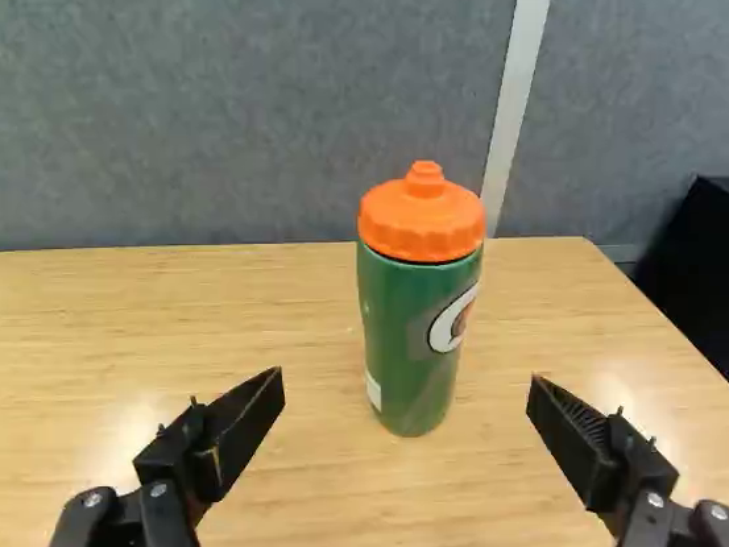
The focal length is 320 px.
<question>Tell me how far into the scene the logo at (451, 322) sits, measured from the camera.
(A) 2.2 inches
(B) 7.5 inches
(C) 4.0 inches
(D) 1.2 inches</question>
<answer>B</answer>
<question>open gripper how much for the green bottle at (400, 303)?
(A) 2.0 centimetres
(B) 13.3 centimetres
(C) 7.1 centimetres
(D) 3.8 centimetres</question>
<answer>C</answer>
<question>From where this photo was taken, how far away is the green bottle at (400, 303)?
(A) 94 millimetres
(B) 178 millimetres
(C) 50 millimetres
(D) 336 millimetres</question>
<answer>B</answer>
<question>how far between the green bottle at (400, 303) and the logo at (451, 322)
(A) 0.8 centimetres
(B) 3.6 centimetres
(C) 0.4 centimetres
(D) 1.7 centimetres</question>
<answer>B</answer>
